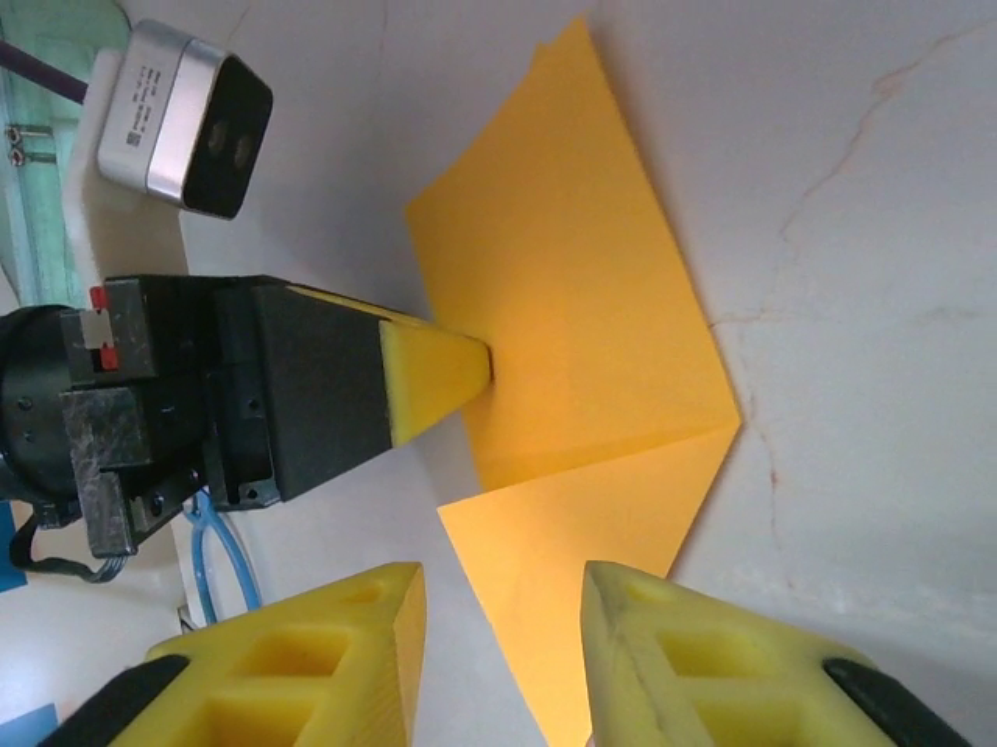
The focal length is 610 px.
### Gripper needs to face the paper at column 577, row 312. What's the shift across and up/down? I need it in mm.
Right 19 mm and up 14 mm.

### Project the fingertip-to-paper at column 577, row 312 vector onto the approach axis: how long is it?
A: 53 mm B: 34 mm C: 84 mm D: 132 mm
C

